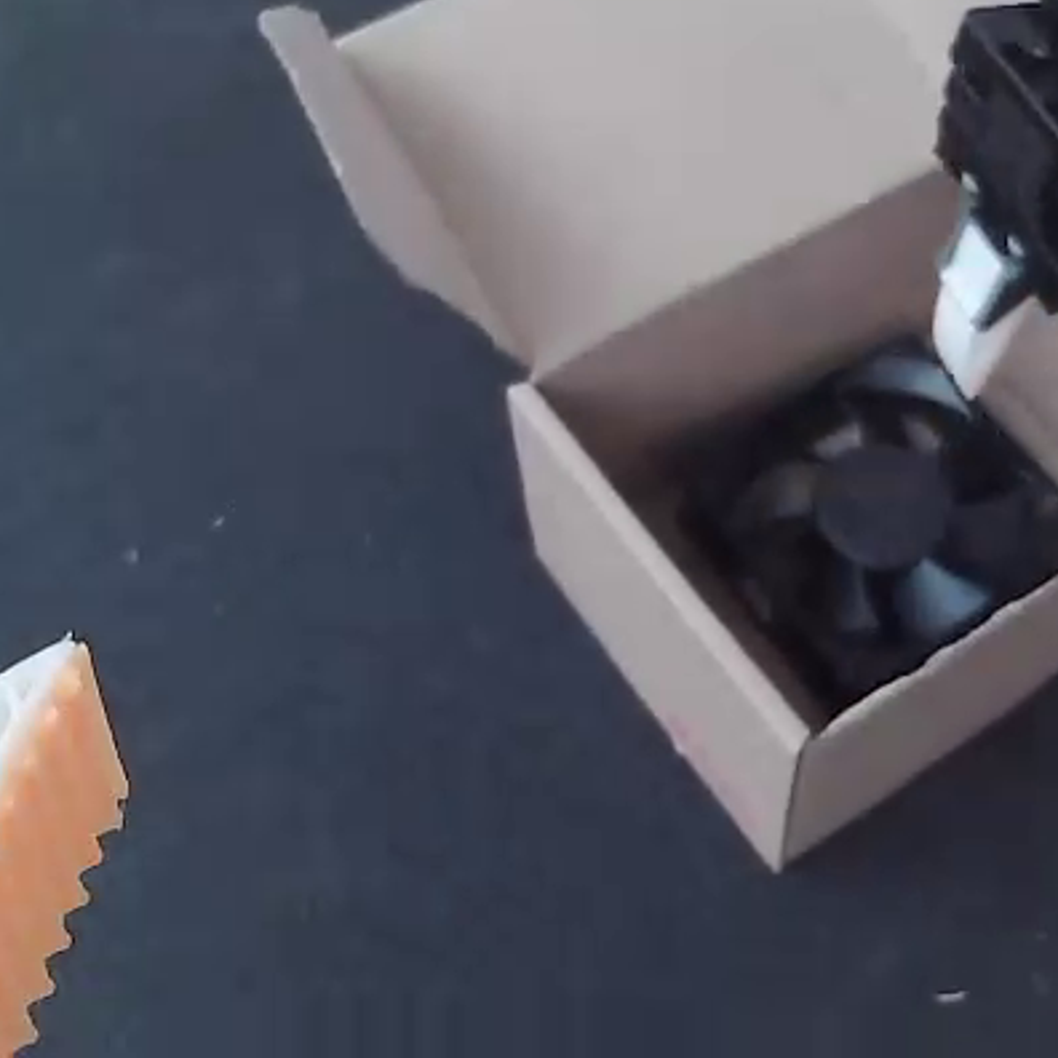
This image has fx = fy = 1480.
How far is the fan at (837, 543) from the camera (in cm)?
47.4
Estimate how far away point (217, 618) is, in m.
0.451
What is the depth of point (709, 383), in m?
0.446
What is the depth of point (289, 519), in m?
0.472
